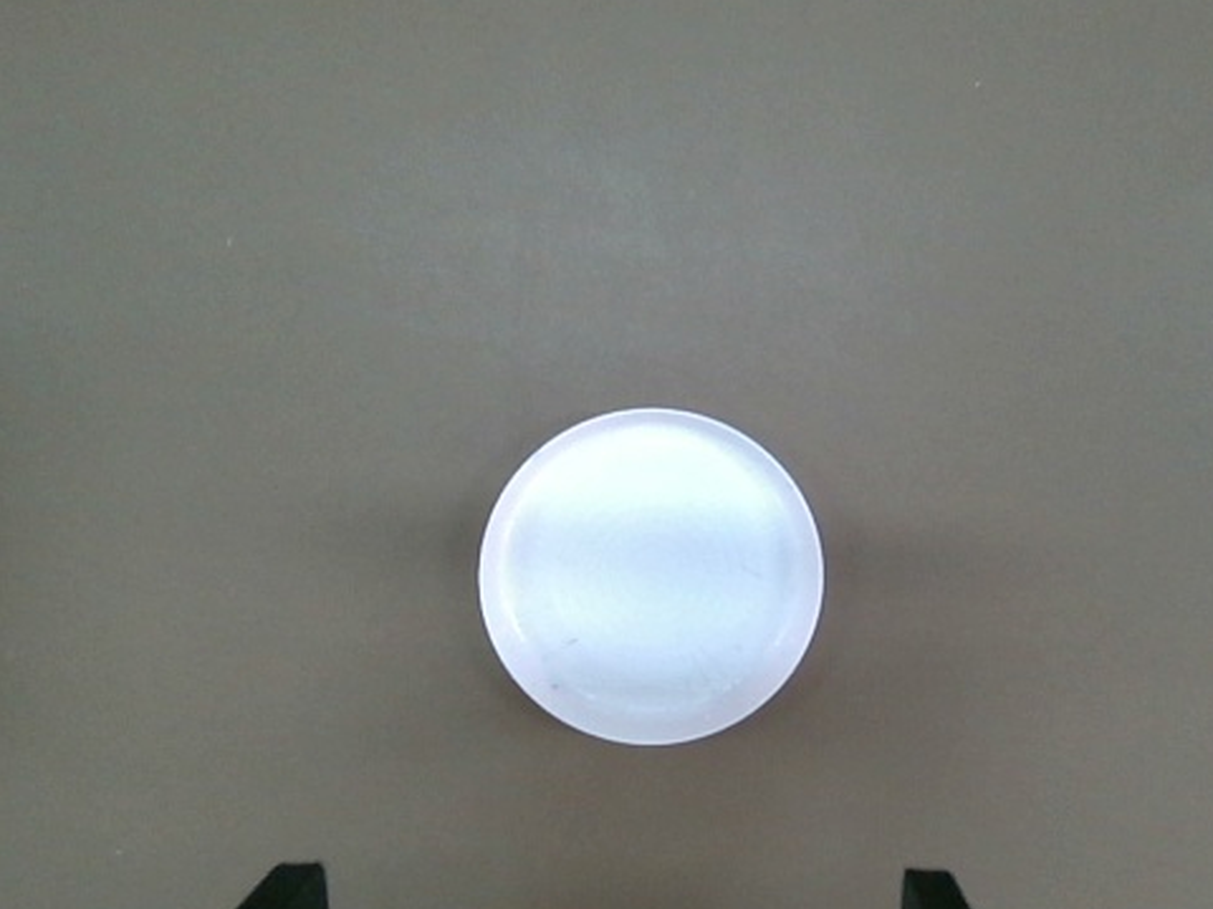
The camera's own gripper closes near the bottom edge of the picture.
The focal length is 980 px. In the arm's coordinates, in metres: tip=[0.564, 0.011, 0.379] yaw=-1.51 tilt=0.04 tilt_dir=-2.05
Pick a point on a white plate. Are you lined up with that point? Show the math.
White plate: at (650, 551)
Where the gripper would land: (636, 550)
Gap right in the image ≈ 0.008 m
Gap up in the image ≈ -0.001 m
Image right, in the arm's axes = (cos(yaw), sin(yaw)) = (cos(-1.51), sin(-1.51)) = (0.061, -0.998)
Image up, in the arm's axes = (-sin(yaw), cos(yaw)) = (0.998, 0.061)
Move = gap right × image right + gap up × image up = 0.008 × (0.061, -0.998) + (-0.001) × (0.998, 0.061) = (-0.001, -0.008) m
Goal = tip + move = (0.564, 0.011) + (-0.001, -0.008) = (0.563, 0.003) m
Length of the move = √((-0.001)² + (-0.008)²) = 0.008 m
Lined up (within 0.02 m)? 0.008 < 0.02, so yes
